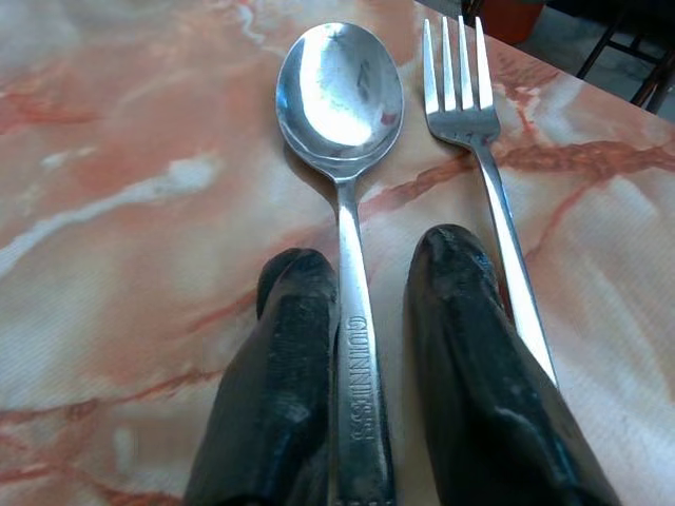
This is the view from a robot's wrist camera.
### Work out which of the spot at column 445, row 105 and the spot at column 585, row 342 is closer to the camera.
The spot at column 585, row 342.

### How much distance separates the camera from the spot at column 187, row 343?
102 millimetres.

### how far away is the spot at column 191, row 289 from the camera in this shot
110 millimetres.

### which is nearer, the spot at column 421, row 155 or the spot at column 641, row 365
The spot at column 641, row 365.

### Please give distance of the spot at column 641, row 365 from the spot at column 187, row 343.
106 millimetres.

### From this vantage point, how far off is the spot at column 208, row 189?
128 millimetres.

